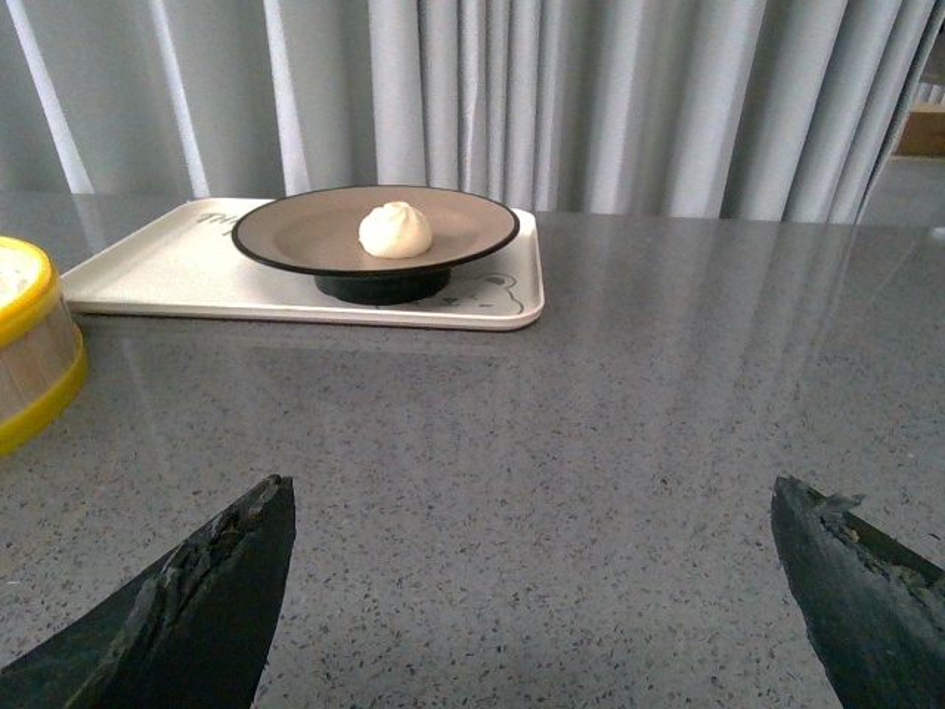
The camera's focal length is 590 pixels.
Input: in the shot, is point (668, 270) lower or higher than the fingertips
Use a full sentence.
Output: Point (668, 270) is higher in the shot.
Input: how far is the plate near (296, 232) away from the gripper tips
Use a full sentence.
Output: Right now, the plate near (296, 232) is 0.440 m from the gripper tips.
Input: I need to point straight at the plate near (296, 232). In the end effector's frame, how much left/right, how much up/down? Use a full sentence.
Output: It's 0.158 m to the left and 0.083 m down in the gripper's frame.
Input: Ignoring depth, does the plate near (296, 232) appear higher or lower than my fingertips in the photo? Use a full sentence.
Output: The plate near (296, 232) is higher in the photo.
